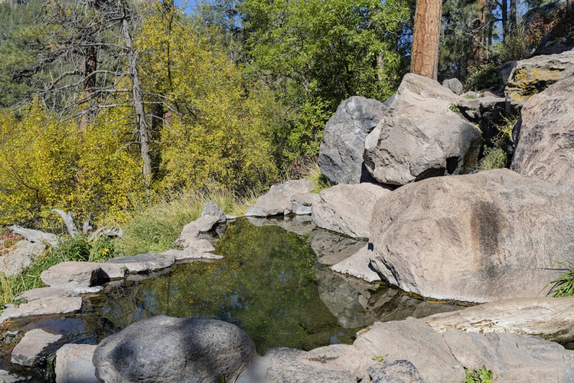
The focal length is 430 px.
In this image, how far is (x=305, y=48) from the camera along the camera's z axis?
1226 centimetres

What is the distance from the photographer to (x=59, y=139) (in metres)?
8.63

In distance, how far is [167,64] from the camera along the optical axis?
1305 cm

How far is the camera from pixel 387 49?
12.9m

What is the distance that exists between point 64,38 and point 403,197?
9608 millimetres

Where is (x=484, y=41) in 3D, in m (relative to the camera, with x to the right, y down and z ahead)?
(9.49, -7.19, 20.80)

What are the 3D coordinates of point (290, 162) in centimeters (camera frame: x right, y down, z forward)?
(10, -88, 1340)

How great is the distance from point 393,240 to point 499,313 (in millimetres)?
1719

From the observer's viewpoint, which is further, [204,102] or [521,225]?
[204,102]

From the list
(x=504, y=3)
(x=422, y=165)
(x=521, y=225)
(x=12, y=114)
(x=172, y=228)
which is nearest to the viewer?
(x=521, y=225)

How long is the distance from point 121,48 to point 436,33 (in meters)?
7.48

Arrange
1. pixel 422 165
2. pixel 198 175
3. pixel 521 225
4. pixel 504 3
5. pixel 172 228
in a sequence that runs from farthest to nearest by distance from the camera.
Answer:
1. pixel 504 3
2. pixel 198 175
3. pixel 172 228
4. pixel 422 165
5. pixel 521 225

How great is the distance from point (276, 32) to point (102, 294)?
29.4 feet

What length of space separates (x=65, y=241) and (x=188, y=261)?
199cm

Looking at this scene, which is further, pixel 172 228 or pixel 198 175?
pixel 198 175

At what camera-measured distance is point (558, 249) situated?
4.56 meters

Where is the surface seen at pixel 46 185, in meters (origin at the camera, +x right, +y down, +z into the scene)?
(-4.59, -0.12, 8.26)

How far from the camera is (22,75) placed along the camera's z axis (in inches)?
486

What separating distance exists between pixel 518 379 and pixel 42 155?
27.7 ft

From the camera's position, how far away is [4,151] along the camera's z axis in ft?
28.5

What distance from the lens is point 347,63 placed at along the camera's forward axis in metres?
12.5

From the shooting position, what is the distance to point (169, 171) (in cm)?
1223

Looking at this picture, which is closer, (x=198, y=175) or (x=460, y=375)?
(x=460, y=375)
